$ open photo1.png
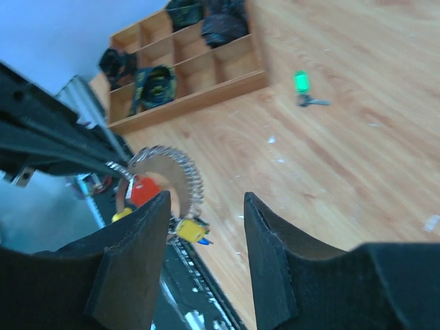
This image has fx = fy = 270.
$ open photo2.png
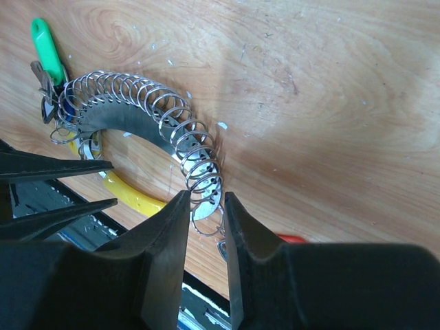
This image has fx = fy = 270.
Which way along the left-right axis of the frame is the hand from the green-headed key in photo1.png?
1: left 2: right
1
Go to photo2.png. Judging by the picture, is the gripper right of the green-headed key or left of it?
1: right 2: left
1
